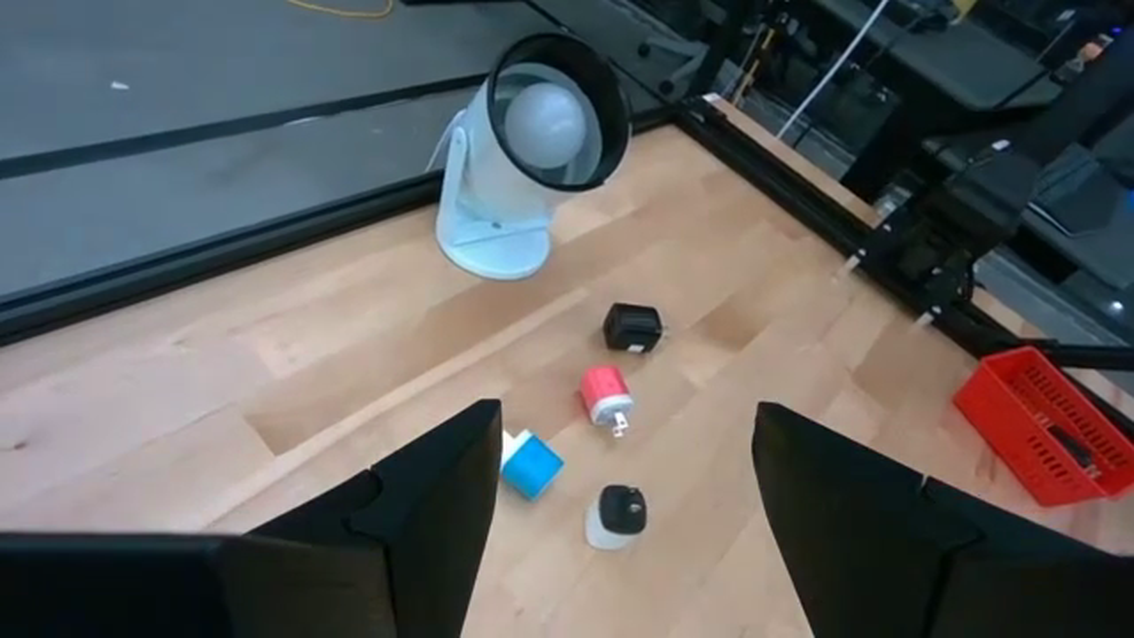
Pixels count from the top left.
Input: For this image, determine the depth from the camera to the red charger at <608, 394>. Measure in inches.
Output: Around 16.6 in.
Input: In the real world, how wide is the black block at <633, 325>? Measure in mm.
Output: Around 49 mm.
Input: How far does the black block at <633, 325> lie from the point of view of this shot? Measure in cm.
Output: Around 47.7 cm.
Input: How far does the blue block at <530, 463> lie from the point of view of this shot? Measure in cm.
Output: Around 36.2 cm.
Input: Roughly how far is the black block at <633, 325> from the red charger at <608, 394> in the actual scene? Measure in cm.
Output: Around 7.8 cm.
